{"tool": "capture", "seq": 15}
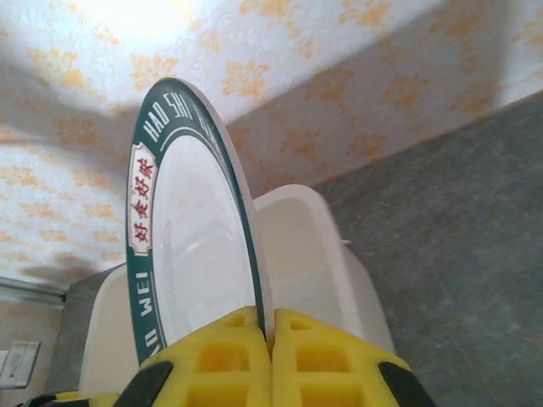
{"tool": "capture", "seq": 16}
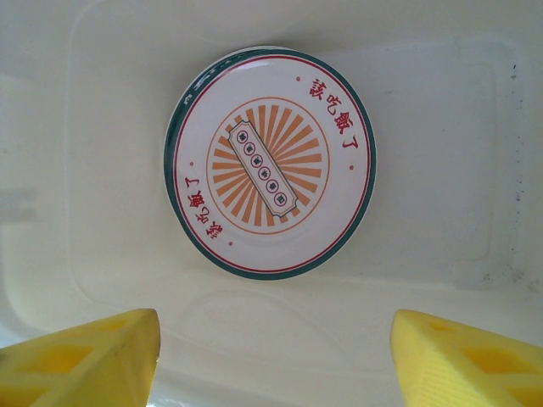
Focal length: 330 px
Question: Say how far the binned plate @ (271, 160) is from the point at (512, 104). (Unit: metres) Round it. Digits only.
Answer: 0.18

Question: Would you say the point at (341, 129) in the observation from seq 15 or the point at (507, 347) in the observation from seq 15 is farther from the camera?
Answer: point at (341, 129) in the observation from seq 15

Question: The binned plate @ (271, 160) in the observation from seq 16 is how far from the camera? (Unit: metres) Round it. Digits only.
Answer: 0.26

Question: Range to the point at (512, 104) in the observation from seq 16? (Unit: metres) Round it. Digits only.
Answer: 0.23

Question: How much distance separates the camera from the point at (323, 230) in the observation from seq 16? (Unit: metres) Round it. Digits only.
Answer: 0.25

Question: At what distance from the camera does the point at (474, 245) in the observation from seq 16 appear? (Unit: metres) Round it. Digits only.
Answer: 0.24

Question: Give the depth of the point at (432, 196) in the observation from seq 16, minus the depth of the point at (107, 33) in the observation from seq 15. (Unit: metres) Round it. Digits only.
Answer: -0.05

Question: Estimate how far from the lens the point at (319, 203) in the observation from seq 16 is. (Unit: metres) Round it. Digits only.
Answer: 0.25

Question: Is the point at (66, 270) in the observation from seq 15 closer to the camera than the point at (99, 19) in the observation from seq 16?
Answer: No.

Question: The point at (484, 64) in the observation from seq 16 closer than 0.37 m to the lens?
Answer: Yes.

